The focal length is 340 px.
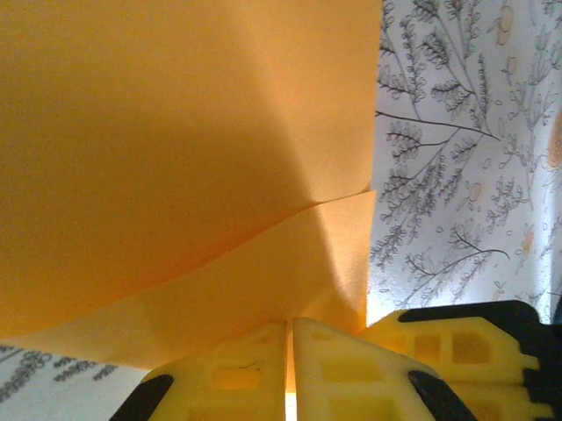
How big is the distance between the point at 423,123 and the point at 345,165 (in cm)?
4.0

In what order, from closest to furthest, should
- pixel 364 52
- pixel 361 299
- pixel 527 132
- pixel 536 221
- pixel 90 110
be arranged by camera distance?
pixel 90 110, pixel 364 52, pixel 361 299, pixel 527 132, pixel 536 221

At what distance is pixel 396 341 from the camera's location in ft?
0.360

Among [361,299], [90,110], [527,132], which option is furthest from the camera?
[527,132]

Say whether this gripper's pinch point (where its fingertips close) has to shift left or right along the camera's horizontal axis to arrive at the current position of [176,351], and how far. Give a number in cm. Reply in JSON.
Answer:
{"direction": "left", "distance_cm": 2.7}

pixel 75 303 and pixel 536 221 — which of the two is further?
pixel 536 221

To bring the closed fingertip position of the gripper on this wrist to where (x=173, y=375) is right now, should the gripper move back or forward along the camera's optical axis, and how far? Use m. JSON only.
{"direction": "back", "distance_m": 0.030}

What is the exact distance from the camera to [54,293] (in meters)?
0.063

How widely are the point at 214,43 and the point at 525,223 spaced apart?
0.697ft

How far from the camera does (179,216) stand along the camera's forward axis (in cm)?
7.3

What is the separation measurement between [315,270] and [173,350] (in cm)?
4.4

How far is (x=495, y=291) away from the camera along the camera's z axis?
0.204m

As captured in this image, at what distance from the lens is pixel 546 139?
188 millimetres

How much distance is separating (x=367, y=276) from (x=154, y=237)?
0.251 feet

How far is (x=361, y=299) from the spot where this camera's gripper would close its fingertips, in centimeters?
3.7

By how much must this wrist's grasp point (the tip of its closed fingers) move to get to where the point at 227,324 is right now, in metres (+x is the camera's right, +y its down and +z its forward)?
(-0.016, -0.006, -0.008)

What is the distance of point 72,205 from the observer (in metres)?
0.061

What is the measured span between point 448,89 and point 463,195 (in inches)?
1.95

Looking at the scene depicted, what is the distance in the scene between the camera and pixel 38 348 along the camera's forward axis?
0.215ft

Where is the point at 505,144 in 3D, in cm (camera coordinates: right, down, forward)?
(10.4, -3.2, 16.0)

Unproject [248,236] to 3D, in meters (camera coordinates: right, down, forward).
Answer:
(-0.009, 0.006, 0.085)

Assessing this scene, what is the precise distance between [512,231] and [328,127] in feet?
0.529

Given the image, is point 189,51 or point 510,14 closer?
point 189,51

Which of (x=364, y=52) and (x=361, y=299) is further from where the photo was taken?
(x=361, y=299)

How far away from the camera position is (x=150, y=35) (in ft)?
0.206

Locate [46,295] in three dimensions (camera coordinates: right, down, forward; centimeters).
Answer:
(-4.4, 1.6, 6.3)

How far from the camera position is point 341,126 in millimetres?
94
